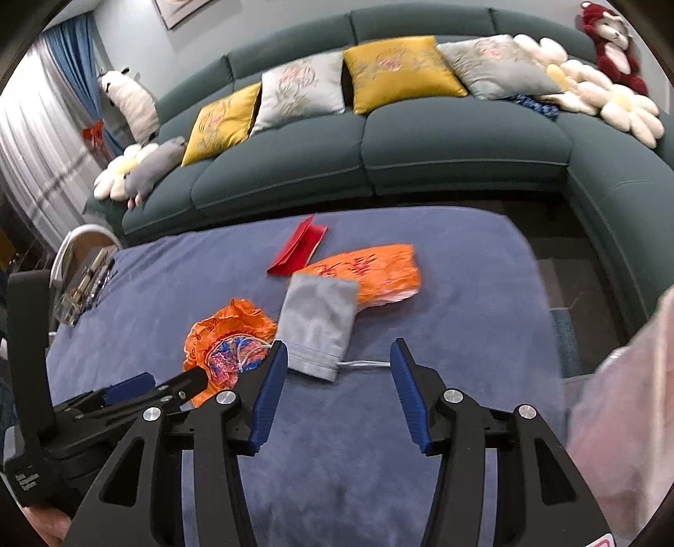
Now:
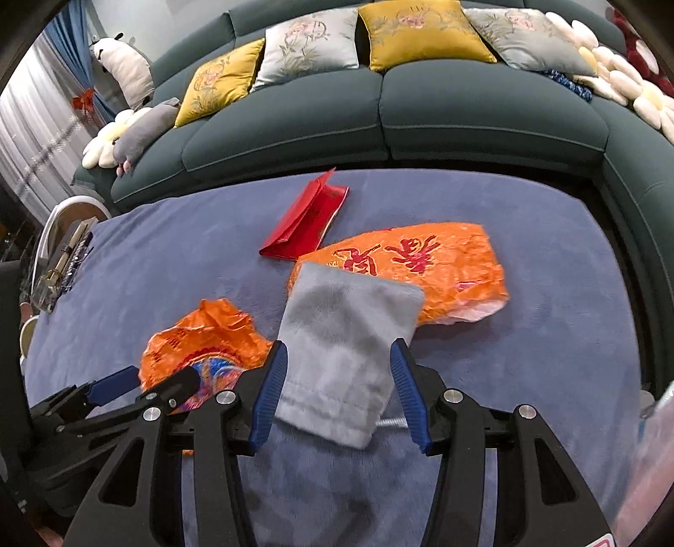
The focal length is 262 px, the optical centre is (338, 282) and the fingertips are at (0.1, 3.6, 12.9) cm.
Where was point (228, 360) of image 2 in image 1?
[248, 337]
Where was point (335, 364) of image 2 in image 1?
[313, 329]
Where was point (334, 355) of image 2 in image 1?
[312, 324]
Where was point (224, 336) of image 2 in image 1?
[245, 322]
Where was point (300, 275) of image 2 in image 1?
[292, 280]
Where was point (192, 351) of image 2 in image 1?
[223, 333]
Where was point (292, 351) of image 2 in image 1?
[288, 325]
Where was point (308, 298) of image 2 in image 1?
[297, 293]
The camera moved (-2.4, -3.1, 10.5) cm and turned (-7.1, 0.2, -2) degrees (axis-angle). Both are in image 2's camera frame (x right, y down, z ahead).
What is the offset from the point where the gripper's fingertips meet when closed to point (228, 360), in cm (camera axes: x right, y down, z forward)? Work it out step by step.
Match in image 1: (248, 337)
Lens distortion: small
With the camera's turn undone = (248, 337) rotated by (7.1, -0.2, 2) degrees = (247, 301)
Parallax in y = 301 − 360 = -59 px
Pixels from centre = 301 − 282 = 19 px
Depth = (focal length × move down − pixels from centre × move ahead) / parallax = (262 × (-3.1) − 19 × 10.5) / (-59) = (-812.2 − 199.5) / (-59) = -1011.7 / (-59) = 17.1 cm
Right of the camera ≈ -8.0 cm
Down from the camera ≈ 5.6 cm
Offset = (right, down, depth) − fingertips = (-8.0, 5.6, 17.1) − (0.1, 3.6, 12.9) = (-8.1, 2.0, 4.2) cm
If I closed now, would that point be between the fingertips? no
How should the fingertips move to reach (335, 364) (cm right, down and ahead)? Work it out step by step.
Match in image 1: (313, 329)
Lens distortion: small
With the camera's turn undone = (313, 329) rotated by (7.1, -0.2, 2) degrees = (311, 295)
Parallax in y = 295 − 364 = -69 px
Pixels from centre = 295 − 282 = 13 px
Depth = (focal length × move down − pixels from centre × move ahead) / parallax = (262 × (-3.1) − 13 × 10.5) / (-69) = (-812.2 − 136.5) / (-69) = -948.7 / (-69) = 13.7 cm
Right of the camera ≈ -0.2 cm
Down from the camera ≈ 4.5 cm
Offset = (right, down, depth) − fingertips = (-0.2, 4.5, 13.7) − (0.1, 3.6, 12.9) = (-0.3, 0.9, 0.8) cm
If I closed now, would that point be between the fingertips? maybe
